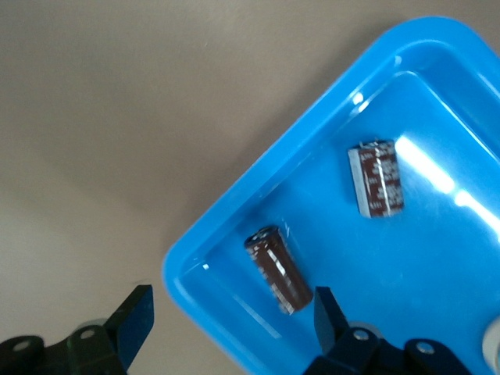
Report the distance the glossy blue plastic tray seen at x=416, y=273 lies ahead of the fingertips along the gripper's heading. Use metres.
Around 0.063 m forward.
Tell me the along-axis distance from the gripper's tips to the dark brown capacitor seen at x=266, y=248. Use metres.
The dark brown capacitor seen at x=266, y=248: 0.050 m.
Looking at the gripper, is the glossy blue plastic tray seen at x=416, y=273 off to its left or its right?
From what I can see, right.
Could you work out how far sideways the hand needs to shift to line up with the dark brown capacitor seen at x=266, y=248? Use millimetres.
Approximately 20 mm to the right.
